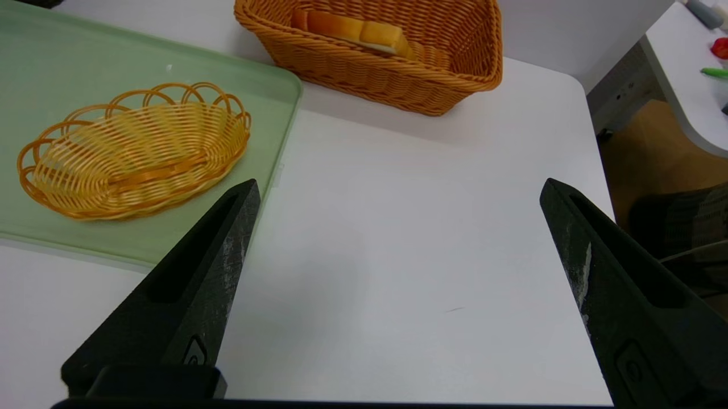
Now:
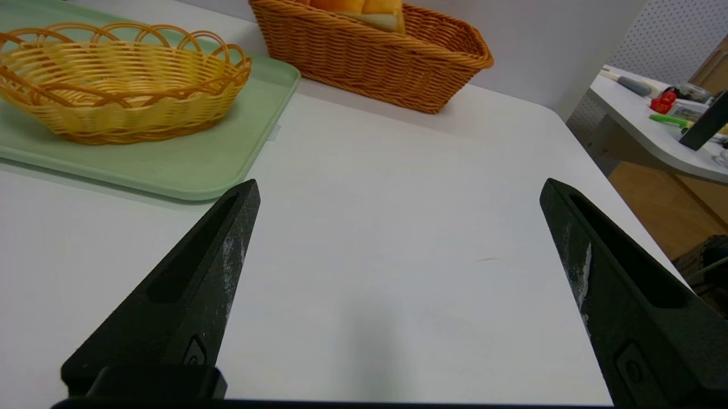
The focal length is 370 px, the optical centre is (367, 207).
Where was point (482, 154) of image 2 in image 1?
[479, 170]
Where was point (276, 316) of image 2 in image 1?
[279, 379]
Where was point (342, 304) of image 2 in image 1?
[328, 365]
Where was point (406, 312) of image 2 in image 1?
[377, 368]
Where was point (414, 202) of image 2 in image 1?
[400, 248]
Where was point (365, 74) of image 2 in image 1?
[368, 84]
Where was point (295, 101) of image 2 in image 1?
[298, 123]
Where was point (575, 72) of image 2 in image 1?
[610, 42]
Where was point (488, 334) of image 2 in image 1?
[438, 384]
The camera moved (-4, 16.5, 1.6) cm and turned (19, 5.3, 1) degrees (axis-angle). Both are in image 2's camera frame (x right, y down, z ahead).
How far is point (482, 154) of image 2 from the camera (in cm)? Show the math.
Same point in image 1: (479, 170)
Lens distortion: small
With the camera's turn undone = (479, 170) rotated by (-19, -5.3, -1) degrees = (445, 292)
Parallax in y = 292 - 154 = 138 px
Pixels from centre = 292 - 207 = 85 px
Depth = (focal length × move down - pixels from centre × move ahead) / parallax = (370 × 16.5 - 85 × 1.6) / 138 = (6105 - 136) / 138 = 5969 / 138 = 43.3 cm
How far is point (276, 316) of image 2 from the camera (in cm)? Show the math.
Same point in image 1: (279, 379)
Lens distortion: small
With the camera's turn undone = (279, 379) rotated by (-19, -5.3, -1) degrees = (218, 576)
Parallax in y = 576 - 316 = 260 px
Pixels from centre = 576 - 207 = 369 px
Depth = (focal length × move down - pixels from centre × move ahead) / parallax = (370 × 16.5 - 369 × 1.6) / 260 = (6105 - 590.4) / 260 = 5514.6 / 260 = 21.2 cm
